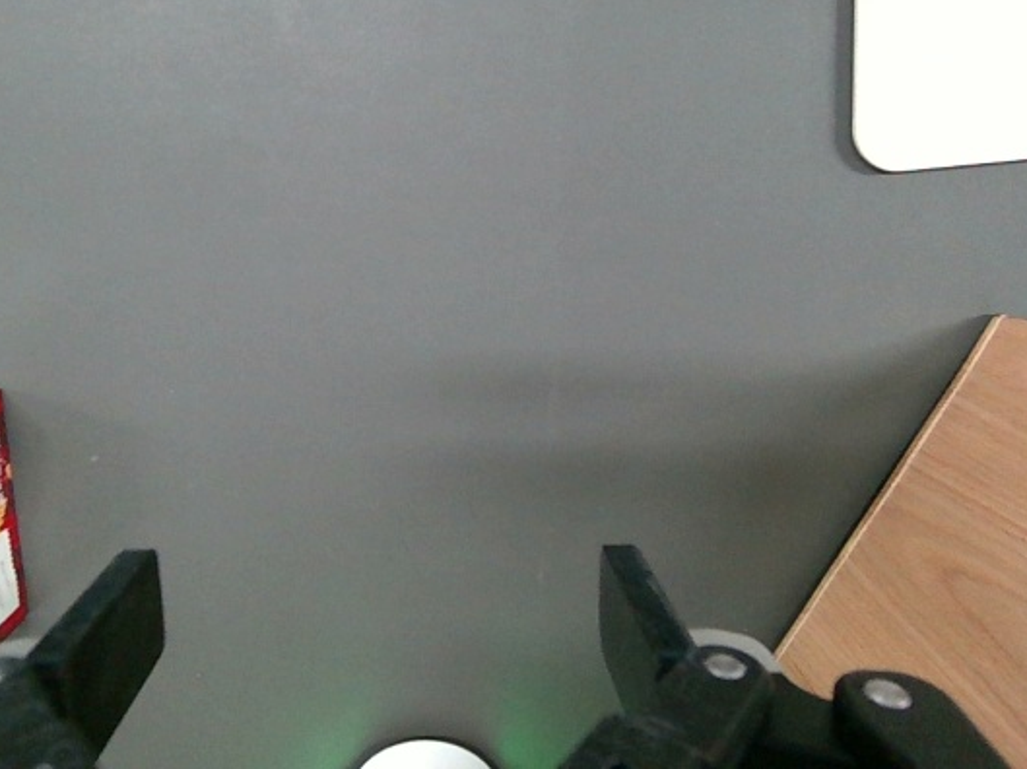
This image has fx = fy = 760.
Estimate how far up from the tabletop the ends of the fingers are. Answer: approximately 43.7cm
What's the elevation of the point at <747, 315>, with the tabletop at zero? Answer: approximately 0.0cm
